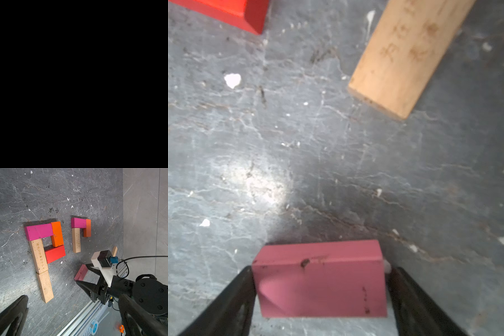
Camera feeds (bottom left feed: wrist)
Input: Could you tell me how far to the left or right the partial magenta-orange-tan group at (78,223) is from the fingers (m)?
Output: right 0.016 meters
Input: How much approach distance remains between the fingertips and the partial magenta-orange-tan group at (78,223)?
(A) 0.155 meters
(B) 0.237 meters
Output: B
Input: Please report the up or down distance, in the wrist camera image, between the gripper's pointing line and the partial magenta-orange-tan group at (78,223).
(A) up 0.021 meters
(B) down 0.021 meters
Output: A
